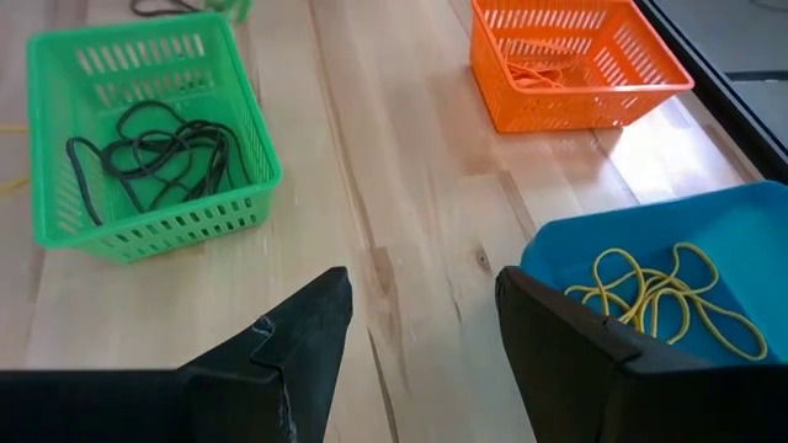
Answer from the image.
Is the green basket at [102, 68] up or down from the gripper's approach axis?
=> up
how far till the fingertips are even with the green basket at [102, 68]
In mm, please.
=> 185 mm
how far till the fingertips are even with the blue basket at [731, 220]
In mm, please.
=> 150 mm
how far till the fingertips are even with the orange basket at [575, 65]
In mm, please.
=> 312 mm
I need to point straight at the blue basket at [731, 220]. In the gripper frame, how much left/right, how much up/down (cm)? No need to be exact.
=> right by 21 cm, then down by 4 cm
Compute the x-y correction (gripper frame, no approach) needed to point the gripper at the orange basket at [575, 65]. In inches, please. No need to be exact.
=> right by 6 in, then up by 2 in
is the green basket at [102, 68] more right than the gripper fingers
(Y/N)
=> N
